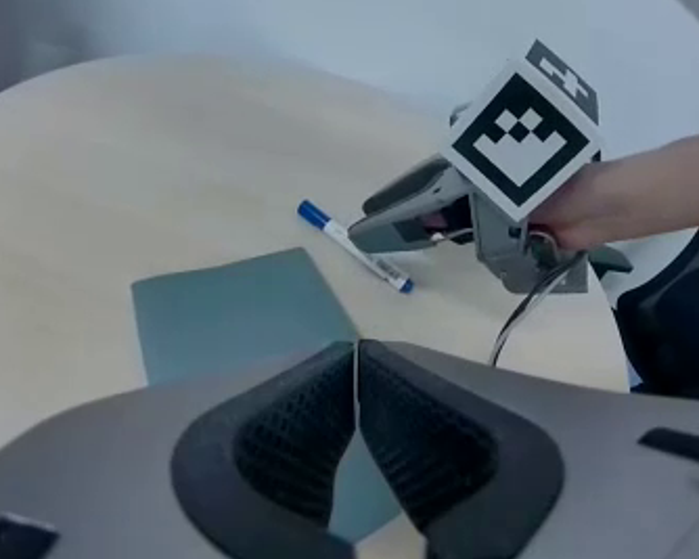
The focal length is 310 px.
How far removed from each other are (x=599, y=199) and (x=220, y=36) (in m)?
1.021

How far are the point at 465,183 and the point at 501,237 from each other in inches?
1.54

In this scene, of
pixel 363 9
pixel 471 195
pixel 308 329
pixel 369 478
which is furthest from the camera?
pixel 363 9

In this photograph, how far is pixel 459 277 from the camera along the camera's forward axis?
36.6 centimetres

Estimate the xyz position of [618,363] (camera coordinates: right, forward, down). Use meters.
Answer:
(0.354, 0.360, 0.134)

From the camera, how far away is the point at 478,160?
15.2 cm

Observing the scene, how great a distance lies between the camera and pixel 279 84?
615 mm

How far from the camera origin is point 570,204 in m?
0.171

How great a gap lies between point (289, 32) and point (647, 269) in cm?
182.5

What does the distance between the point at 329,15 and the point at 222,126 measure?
521 millimetres

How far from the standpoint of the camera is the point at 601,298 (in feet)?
1.445

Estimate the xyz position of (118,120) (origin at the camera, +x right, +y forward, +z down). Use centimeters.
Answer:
(-36.0, 37.8, -22.0)

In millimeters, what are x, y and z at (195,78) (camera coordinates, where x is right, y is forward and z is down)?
(-332, 531, -401)

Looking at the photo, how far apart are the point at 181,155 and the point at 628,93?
3.908 ft

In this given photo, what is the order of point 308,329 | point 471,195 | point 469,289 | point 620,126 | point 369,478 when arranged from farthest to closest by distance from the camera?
point 620,126 > point 469,289 > point 308,329 > point 369,478 > point 471,195

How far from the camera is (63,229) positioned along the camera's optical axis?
9.96 inches

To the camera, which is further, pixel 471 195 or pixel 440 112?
pixel 440 112

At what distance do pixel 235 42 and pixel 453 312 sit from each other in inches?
36.84

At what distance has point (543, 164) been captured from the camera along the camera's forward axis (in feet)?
0.449

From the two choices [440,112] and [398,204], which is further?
[440,112]

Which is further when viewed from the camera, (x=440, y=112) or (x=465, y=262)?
(x=440, y=112)

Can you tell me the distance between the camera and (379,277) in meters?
0.335

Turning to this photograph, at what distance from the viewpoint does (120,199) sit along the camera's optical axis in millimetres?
296
